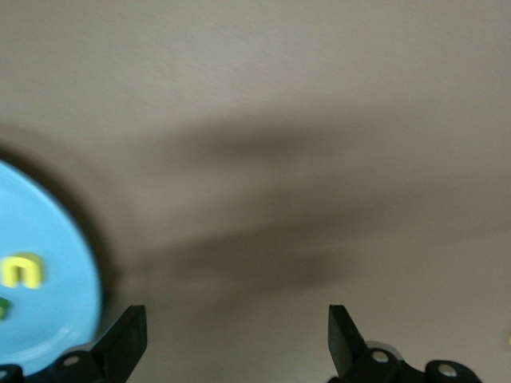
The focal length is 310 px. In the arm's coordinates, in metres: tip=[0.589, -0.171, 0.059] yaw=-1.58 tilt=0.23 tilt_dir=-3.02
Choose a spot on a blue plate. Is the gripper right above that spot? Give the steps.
Blue plate: at (50, 289)
Going straight down, the gripper lands at: (240, 251)
Error right in the picture ~ -0.139 m
Error up in the picture ~ -0.022 m
Picture right, in the arm's axes = (cos(yaw), sin(yaw)) = (cos(-1.58), sin(-1.58)) = (-0.009, -1.000)
Picture up, in the arm's axes = (-sin(yaw), cos(yaw)) = (1.000, -0.009)
Move = error right * picture right + error up * picture up = -0.139 * (-0.009, -1.000) + (-0.022) * (1.000, -0.009) = (-0.021, 0.139) m
Target = tip + move = (0.589, -0.171) + (-0.021, 0.139) = (0.568, -0.032) m
Distance to move = sqrt((-0.021)**2 + 0.139**2) = 0.141 m
Lined up (within 0.02 m)? 0.141 >= 0.02, so no
